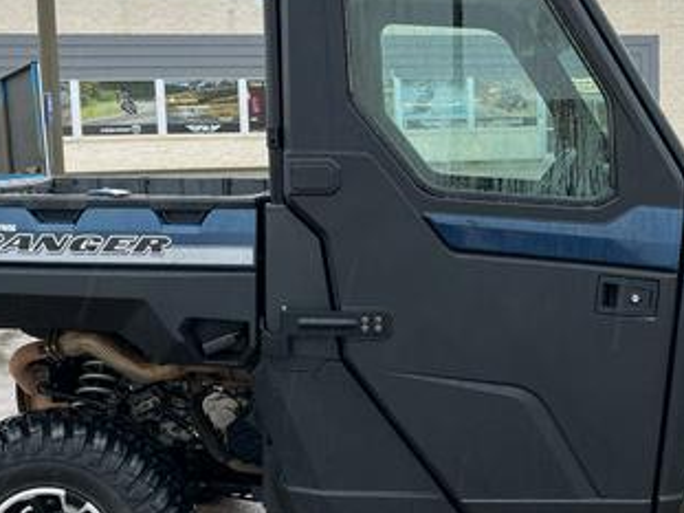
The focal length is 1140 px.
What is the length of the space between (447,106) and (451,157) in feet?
0.49

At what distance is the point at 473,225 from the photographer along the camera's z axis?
3.30 meters

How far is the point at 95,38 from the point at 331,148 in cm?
2738

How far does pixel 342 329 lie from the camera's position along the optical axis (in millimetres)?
3363

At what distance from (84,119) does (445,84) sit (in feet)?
91.1

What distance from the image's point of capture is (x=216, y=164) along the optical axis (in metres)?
30.8

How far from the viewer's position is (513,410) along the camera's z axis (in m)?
3.35

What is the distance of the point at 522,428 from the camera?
11.0 ft

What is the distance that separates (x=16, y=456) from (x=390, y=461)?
1.13 m

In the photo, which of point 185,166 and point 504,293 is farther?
point 185,166

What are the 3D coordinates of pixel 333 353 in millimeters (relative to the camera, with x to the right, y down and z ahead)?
(-24, 287, 3401)

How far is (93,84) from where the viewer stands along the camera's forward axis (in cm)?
2995

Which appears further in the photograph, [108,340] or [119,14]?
[119,14]

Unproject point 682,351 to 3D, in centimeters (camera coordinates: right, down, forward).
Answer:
(101, 28, 330)

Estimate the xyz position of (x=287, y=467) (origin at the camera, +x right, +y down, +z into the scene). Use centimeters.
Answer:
(-16, 64, 348)

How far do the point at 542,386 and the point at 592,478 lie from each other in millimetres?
326

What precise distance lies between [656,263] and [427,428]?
84 cm

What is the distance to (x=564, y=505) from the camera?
3.37m

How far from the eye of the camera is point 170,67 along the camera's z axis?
30.1 m

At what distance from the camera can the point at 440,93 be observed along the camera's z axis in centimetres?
335

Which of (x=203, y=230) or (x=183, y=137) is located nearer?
(x=203, y=230)
